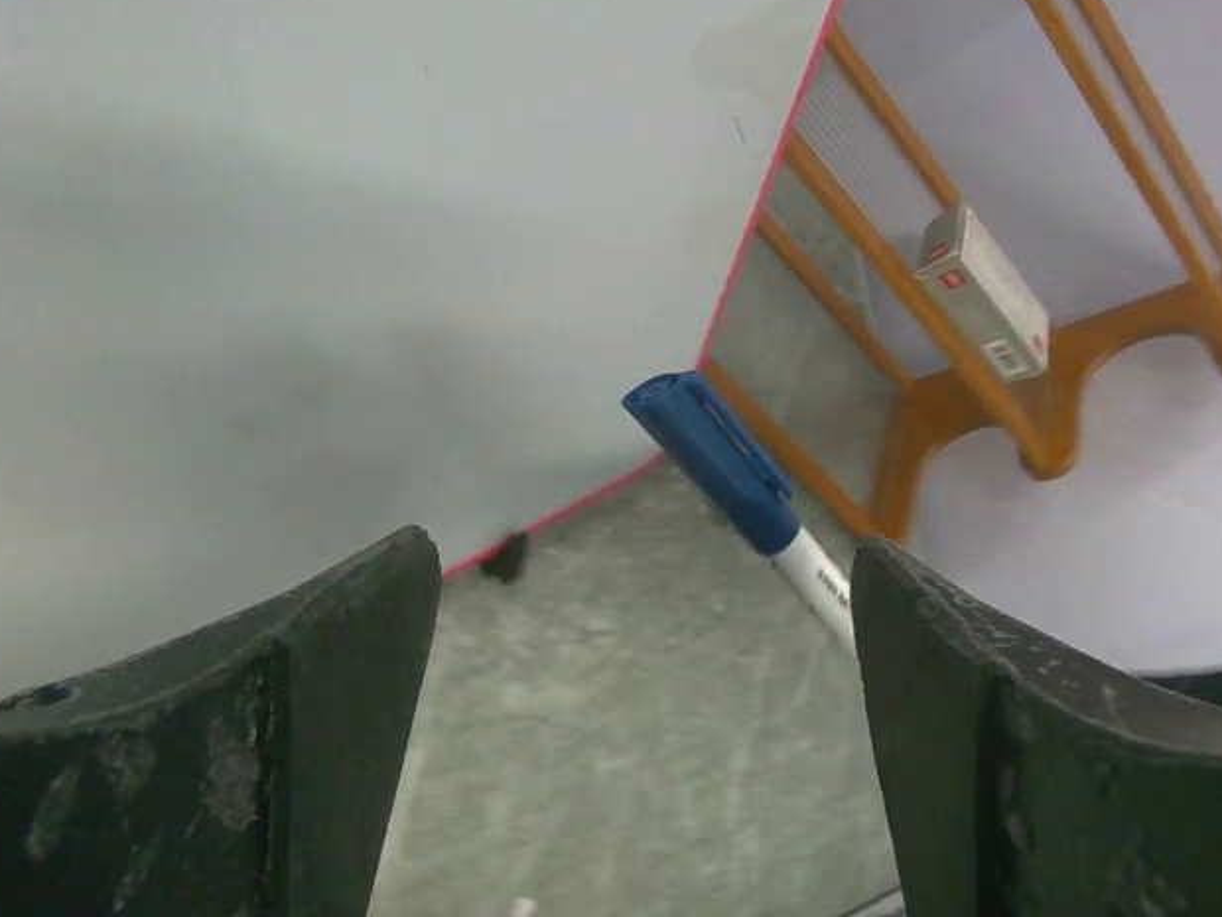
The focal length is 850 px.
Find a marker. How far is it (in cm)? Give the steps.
Location: (677, 405)
Opposite edges: (735, 527), (789, 478)
Apparent span = √((789 - 735)² + (527 - 478)²) = 73 px
Real span ≈ 1.4 cm
Depth = focal length · real span / apparent span = 850 · 1.4 / 73 = 16.3 cm
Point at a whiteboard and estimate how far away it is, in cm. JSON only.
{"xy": [294, 227], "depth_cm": 23.1}
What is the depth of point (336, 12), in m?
0.204
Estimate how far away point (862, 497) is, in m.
0.707
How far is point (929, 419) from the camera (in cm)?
73.6
